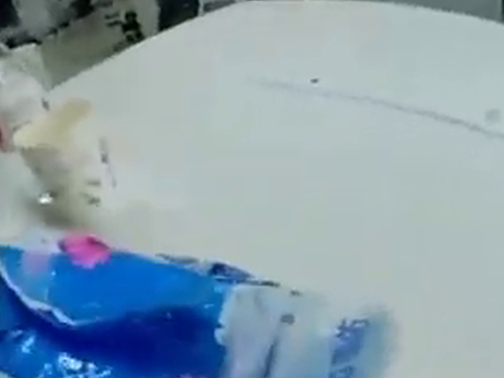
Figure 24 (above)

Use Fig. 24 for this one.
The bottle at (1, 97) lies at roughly 25.5 centimeters from the camera.
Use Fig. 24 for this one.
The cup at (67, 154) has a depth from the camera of 23.7 centimeters.
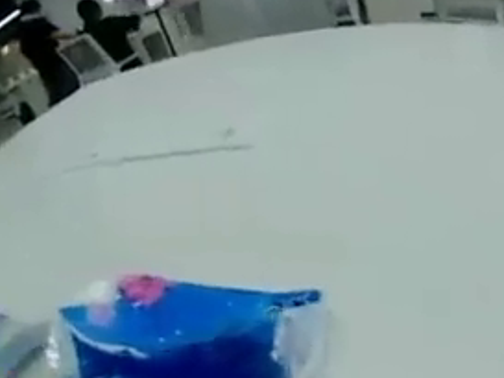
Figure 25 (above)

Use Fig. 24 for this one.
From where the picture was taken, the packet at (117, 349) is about 13.0 centimeters away.
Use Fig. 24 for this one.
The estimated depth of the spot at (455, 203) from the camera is 24.0 centimeters.
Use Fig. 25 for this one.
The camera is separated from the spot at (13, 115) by 426.4 centimeters.
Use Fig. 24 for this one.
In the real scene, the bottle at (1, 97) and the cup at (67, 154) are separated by 9.2 centimeters, point to point.
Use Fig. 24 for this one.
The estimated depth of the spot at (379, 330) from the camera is 15.5 centimeters.
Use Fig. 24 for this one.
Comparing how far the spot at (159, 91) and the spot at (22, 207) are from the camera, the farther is the spot at (159, 91).
